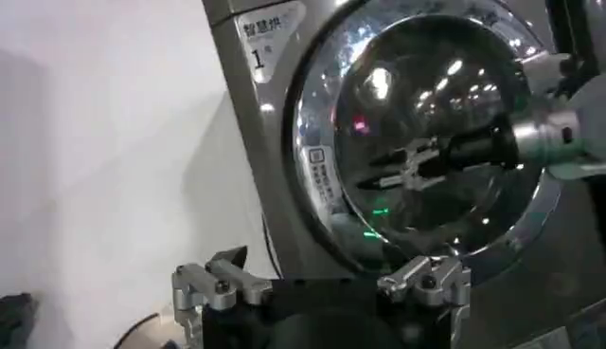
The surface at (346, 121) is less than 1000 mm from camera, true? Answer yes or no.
Yes
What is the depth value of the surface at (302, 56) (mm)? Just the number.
566
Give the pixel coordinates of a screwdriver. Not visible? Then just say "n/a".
n/a
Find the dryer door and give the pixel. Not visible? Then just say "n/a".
(426, 104)
